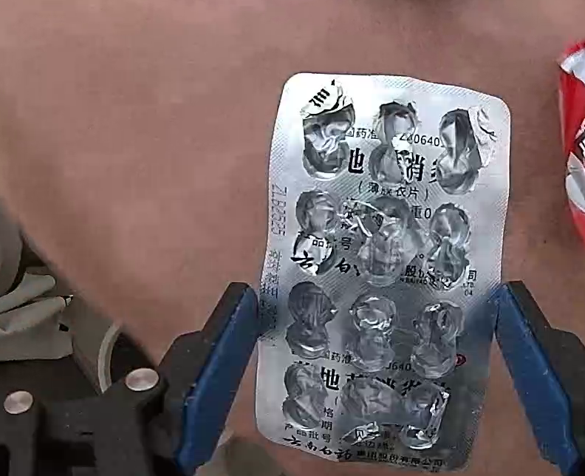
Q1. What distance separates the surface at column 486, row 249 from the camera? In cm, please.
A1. 10.7

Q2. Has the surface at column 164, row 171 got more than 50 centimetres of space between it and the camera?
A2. no

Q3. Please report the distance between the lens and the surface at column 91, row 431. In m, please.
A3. 0.068

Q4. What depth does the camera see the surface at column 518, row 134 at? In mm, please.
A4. 238

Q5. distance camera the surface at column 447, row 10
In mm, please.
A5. 241

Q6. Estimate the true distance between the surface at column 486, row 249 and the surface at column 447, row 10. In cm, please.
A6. 20.0

